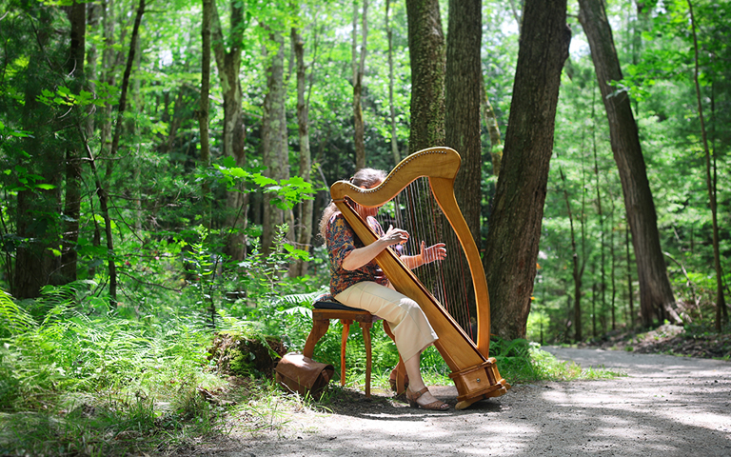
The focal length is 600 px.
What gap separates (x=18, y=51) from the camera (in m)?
4.93

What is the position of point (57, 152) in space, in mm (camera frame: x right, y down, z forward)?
(-2441, -597, 4924)

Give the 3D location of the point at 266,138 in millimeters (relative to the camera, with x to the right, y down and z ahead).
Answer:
(-2268, -2056, 13964)

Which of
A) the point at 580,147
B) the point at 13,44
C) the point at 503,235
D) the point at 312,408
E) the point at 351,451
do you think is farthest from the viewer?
the point at 580,147

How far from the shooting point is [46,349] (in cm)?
326

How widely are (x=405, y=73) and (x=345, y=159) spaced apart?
618 centimetres

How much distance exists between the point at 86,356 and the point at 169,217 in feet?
6.82

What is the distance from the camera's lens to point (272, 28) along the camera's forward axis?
11.2 meters

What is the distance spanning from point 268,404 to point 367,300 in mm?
912

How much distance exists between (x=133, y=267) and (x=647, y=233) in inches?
375

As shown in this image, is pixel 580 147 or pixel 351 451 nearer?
pixel 351 451

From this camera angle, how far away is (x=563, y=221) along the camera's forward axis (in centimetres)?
1589

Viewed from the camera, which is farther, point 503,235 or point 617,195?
point 617,195

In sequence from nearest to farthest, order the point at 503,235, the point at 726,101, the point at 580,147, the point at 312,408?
the point at 312,408
the point at 503,235
the point at 726,101
the point at 580,147

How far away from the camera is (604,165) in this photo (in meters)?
15.7

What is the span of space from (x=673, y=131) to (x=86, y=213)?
14.0m

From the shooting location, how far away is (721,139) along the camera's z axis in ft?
36.5

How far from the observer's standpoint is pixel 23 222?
4846mm

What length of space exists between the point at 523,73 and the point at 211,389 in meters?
4.28

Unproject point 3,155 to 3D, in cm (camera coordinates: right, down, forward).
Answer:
(-271, -54, 466)

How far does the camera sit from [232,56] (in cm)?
958

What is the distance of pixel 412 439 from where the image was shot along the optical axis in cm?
311

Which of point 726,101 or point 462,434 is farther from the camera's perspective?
point 726,101
